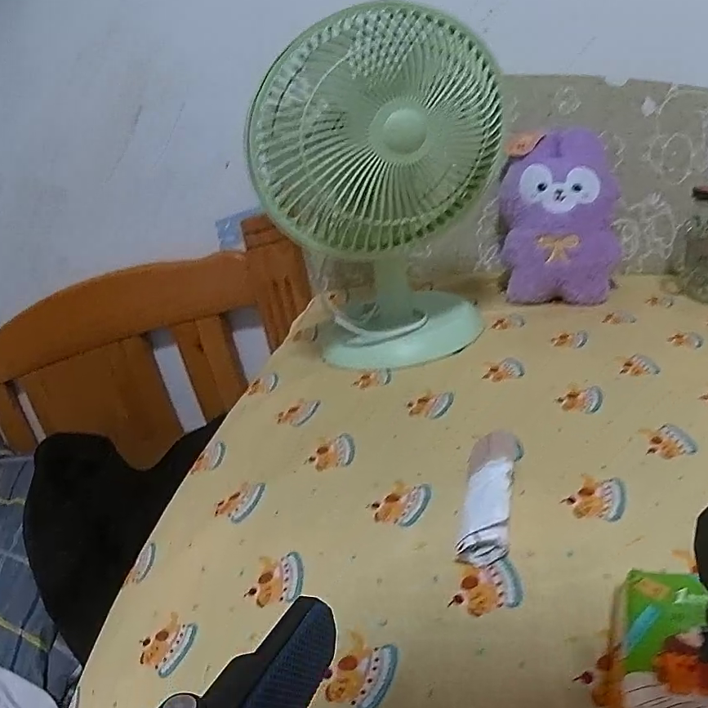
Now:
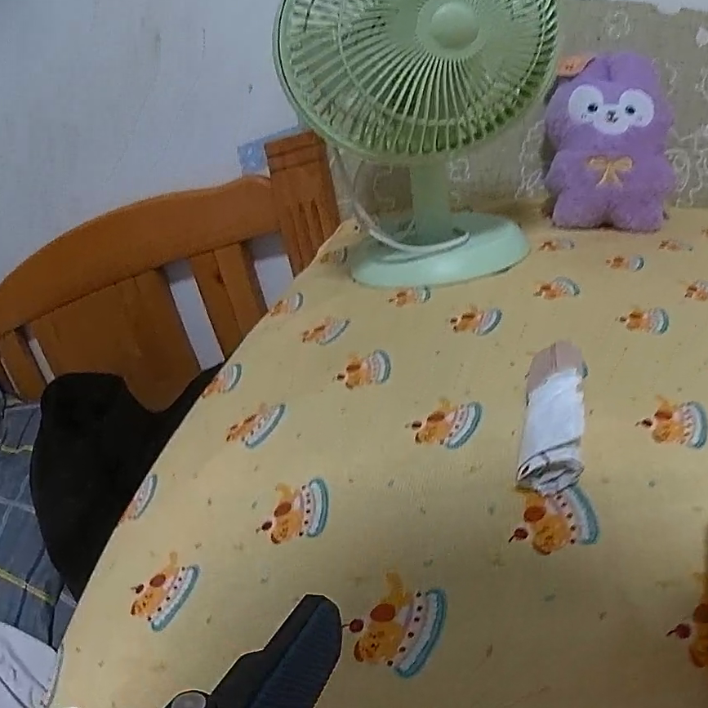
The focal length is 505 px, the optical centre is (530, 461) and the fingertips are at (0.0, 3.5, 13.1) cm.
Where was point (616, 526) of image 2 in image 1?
[537, 592]
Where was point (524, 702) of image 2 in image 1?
out of view
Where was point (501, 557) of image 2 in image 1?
[442, 618]
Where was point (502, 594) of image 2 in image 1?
[442, 648]
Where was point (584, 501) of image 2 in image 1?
[511, 572]
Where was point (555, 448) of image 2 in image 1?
[485, 528]
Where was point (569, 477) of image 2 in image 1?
[498, 552]
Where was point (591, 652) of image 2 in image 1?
[511, 694]
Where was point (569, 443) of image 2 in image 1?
[497, 524]
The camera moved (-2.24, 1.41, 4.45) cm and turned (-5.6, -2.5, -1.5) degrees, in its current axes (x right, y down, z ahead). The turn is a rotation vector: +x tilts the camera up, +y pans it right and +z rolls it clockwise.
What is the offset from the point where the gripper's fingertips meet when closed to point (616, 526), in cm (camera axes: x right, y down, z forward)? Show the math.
Same point in image 1: (537, 592)
Lens distortion: small
Corrected for the turn = (537, 592) rotated by (5.6, 2.5, 1.5) degrees = (556, 541)
Disparity in x = 556 - 616 = -60 px
Pixels from centre = 556 - 530 = 26 px
Depth = (focal length * move right - pixels from centre * move ahead) / disparity = (505 * (-2.24) - 26 * 4.45) / (-60) = (-1131.2 - 115.7) / (-60) = -1246.9 / (-60) = 20.8 cm
Right of the camera = (x - centre x) * depth / focal length = (616 - 530) * 20.8 / 505 = 3.5 cm
Down from the camera = (y - centre y) * depth / focal length = (526 - 461) * 20.8 / 505 = 2.7 cm
From the fingertips = (right, down, depth) - fingertips = (3.5, 2.7, 20.8) - (0.0, 3.5, 13.1) = (3.5, -0.8, 7.7) cm
Would the fingertips close on that exact spot? no
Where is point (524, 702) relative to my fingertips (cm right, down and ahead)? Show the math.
Same point in image 1: out of view, so can't triangulate
Estimated depth ≈ 14.9 cm
Right of the camera ≈ -0.2 cm
Down from the camera ≈ 7.8 cm
From the fingertips = (right, down, depth) - fingertips = (-0.2, 7.8, 14.9) - (0.0, 3.5, 13.1) = (-0.2, 4.3, 1.8) cm
Would the fingertips close on that exact spot? no
